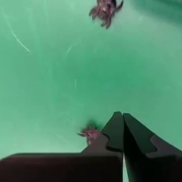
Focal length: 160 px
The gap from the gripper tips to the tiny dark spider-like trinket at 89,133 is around 9.2 centimetres.
